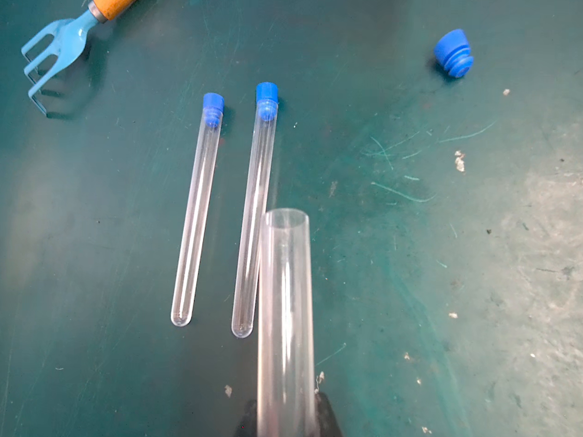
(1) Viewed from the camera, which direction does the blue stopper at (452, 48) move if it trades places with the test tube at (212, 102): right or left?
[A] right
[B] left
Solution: [B]
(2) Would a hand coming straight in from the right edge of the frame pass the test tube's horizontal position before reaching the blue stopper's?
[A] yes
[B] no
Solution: [B]
